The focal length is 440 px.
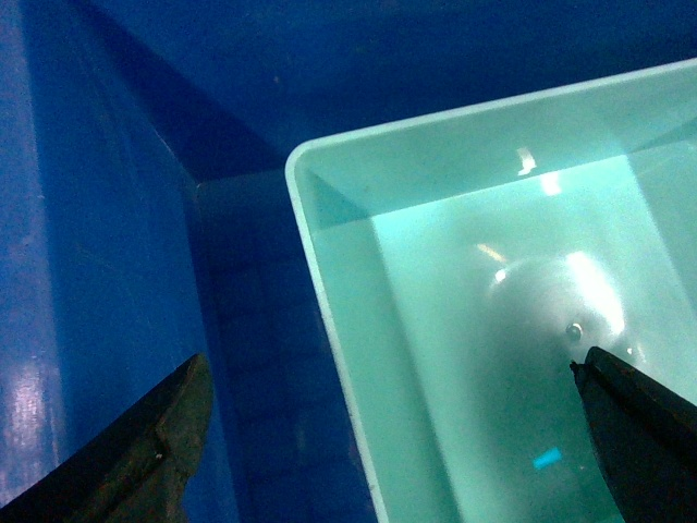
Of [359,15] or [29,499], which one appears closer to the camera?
[29,499]

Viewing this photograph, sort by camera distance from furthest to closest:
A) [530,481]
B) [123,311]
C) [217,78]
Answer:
[530,481], [217,78], [123,311]

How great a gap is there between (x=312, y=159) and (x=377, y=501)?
13.1cm

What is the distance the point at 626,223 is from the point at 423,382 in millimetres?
179

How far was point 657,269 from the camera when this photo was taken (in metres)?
0.301

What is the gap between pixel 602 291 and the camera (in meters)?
0.295

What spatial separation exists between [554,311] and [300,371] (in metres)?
0.168

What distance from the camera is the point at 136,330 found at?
0.165 metres

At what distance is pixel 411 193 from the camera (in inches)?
11.33

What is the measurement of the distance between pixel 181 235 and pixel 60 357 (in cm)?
16.3

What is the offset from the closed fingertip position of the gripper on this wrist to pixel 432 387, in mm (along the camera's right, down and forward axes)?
(37, 49, 173)

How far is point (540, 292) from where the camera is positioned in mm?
290

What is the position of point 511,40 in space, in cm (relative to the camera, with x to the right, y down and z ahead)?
(8.2, -12.4, 23.7)

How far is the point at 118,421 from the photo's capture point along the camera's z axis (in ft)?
0.251

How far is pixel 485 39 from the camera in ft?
0.759

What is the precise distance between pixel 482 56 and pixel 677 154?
6.47 inches

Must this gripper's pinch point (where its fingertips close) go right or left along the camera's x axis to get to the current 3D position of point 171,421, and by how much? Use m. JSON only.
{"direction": "left", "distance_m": 0.043}

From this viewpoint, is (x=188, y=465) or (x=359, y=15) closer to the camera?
(x=188, y=465)

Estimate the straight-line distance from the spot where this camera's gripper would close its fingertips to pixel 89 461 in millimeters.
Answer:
60

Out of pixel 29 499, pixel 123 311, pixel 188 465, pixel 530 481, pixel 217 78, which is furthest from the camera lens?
pixel 530 481

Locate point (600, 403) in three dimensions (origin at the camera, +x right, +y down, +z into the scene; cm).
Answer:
(5.2, 2.8, 9.5)

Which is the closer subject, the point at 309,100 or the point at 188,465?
the point at 188,465

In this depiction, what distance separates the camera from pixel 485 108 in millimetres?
205

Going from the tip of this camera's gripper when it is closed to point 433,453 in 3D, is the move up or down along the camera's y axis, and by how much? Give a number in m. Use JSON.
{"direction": "down", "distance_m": 0.085}

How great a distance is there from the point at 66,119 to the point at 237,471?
223mm

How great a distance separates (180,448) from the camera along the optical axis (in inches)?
3.31

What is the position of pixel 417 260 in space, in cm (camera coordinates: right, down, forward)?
(3.7, -0.7, 28.5)
